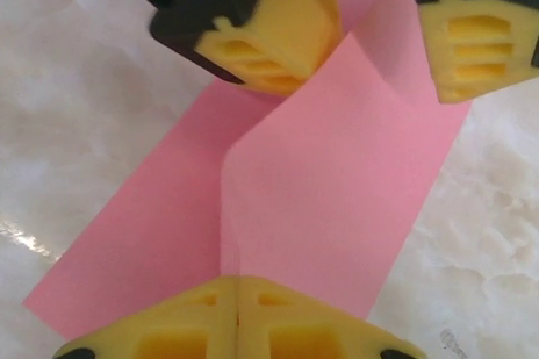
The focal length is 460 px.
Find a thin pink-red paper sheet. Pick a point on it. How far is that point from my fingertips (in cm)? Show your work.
Where the fingertips would meet: at (240, 299), depth ≈ 9.3 cm
Thin pink-red paper sheet: at (300, 192), depth ≈ 16.5 cm
Forward = object depth - fingertip depth = 16.5 - 9.3 = 7.2 cm
Right of the fingertips ≈ 2.2 cm
Down from the fingertips ≈ -1.2 cm
Distance = √(forward² + right² + down²) = √(7.2² + 2.2² + (-1.2)²) = 7.6 cm
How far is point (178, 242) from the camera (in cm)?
15.1
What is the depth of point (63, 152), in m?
0.15
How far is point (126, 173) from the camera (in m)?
0.15
